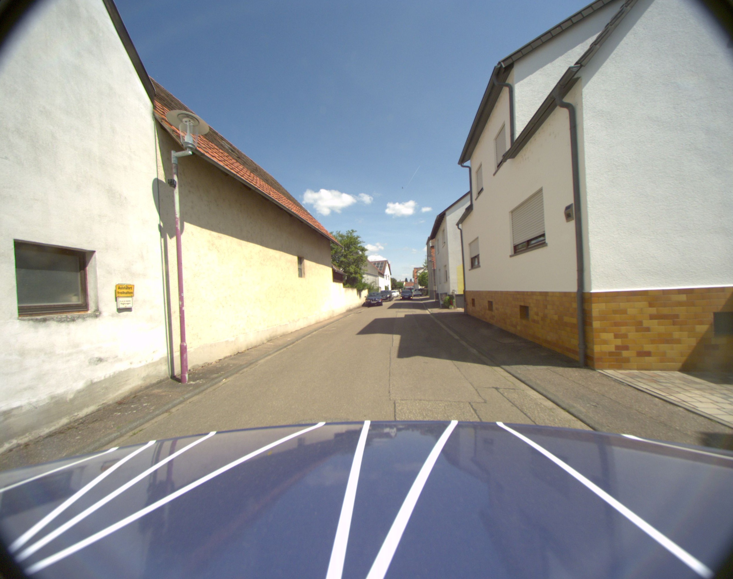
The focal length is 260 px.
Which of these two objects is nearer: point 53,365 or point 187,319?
point 53,365

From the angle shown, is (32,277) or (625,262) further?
(625,262)

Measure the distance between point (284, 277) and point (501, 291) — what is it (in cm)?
788

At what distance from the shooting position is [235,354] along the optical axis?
700 cm

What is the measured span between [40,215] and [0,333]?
1.47m

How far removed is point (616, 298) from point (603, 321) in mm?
438

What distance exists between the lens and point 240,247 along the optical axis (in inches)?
296

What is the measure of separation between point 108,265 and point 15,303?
1151 mm

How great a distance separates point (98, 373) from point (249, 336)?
12.9 feet

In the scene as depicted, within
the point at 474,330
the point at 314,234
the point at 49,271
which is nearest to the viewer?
the point at 49,271

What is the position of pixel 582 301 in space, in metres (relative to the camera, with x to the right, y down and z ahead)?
(3.69, 0.15, 4.43)

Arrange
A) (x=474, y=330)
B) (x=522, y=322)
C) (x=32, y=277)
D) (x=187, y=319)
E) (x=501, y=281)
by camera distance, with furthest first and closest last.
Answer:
(x=474, y=330)
(x=501, y=281)
(x=522, y=322)
(x=187, y=319)
(x=32, y=277)

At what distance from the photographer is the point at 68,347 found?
135 inches

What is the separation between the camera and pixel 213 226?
6494mm

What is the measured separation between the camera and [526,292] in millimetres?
6719

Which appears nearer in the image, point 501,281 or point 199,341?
point 199,341

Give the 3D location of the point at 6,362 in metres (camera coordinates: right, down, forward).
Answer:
(-3.99, 0.78, 2.85)

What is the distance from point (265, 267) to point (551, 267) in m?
8.10

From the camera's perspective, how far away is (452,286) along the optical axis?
18.7m

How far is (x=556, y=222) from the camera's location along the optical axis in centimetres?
523

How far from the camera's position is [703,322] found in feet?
13.0

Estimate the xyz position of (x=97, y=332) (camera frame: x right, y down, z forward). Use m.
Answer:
(-4.00, 0.59, 3.81)

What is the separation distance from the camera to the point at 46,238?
3.27 m
